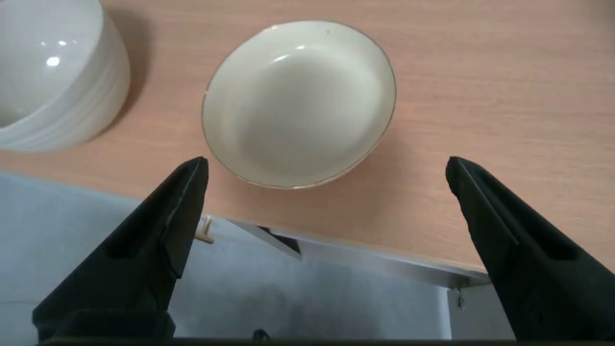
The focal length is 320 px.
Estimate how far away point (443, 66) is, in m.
0.226
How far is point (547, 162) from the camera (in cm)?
18.4
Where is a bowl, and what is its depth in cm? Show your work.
Location: (300, 99)
Edge pixels: (203, 104), (394, 104)
Apparent size = 394 - 203 = 191 px
Actual size: about 13.7 cm
Distance = focal length * actual size / apparent size = 320 * 13.7 / 191 = 23.0 cm
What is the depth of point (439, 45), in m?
0.235
